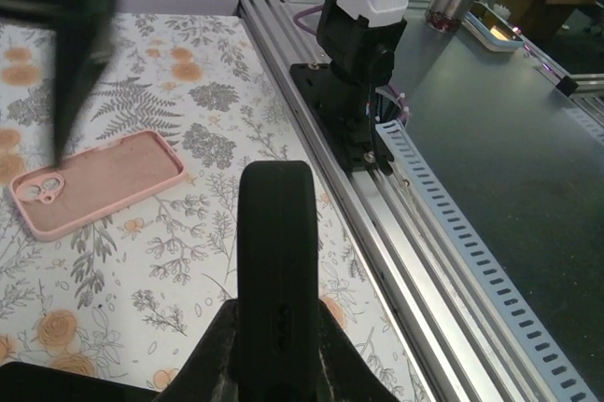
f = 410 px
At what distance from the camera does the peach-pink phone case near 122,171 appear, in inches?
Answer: approximately 16.0 in
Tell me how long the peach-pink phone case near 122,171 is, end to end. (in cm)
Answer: approximately 15.4 cm
